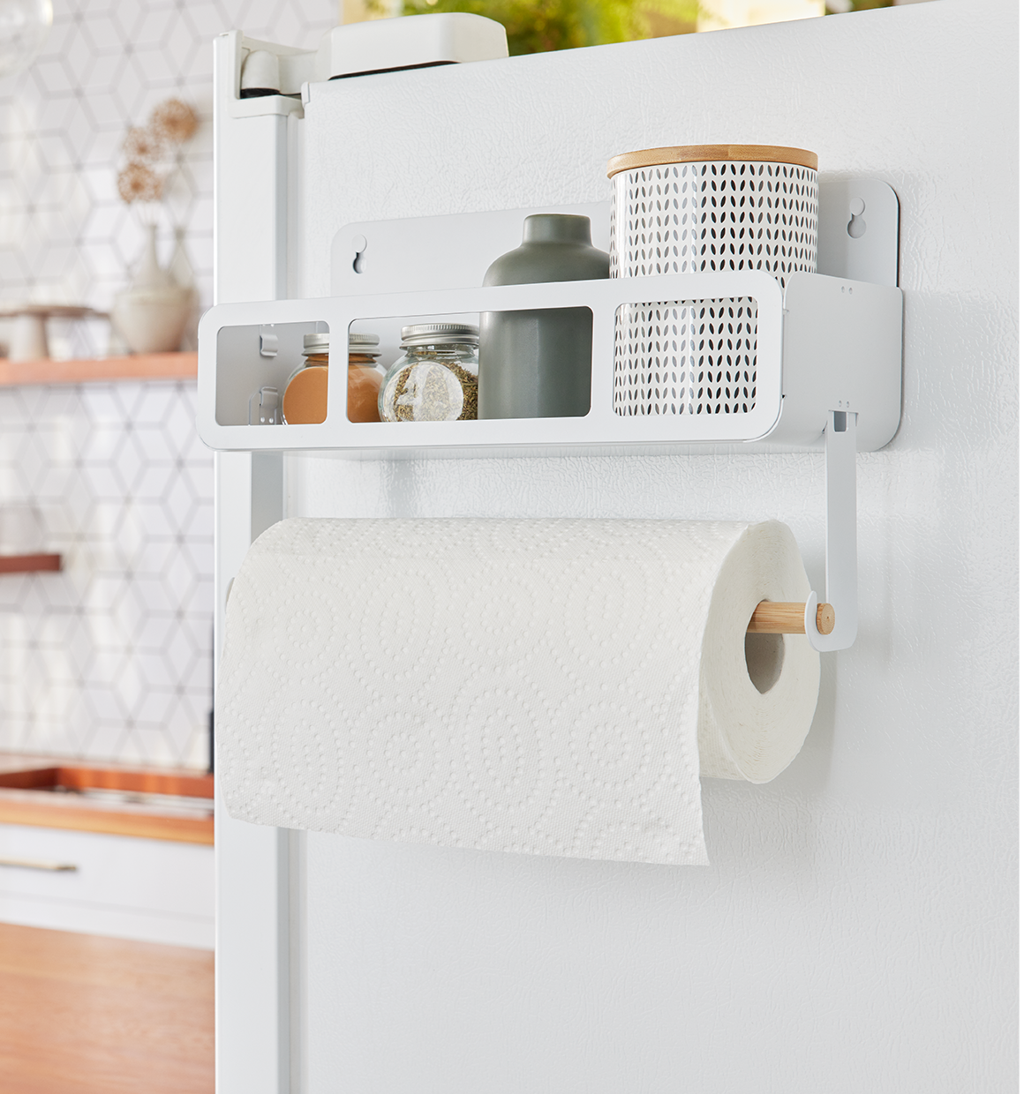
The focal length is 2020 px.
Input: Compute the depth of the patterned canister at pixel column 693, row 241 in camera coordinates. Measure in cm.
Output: 95.0
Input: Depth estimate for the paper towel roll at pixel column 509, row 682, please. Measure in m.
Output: 1.002
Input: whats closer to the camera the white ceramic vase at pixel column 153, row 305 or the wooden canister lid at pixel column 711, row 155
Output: wooden canister lid
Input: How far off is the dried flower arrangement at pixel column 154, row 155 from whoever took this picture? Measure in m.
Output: 2.544
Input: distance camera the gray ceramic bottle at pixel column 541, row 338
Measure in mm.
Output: 990
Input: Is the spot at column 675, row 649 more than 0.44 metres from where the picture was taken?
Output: yes
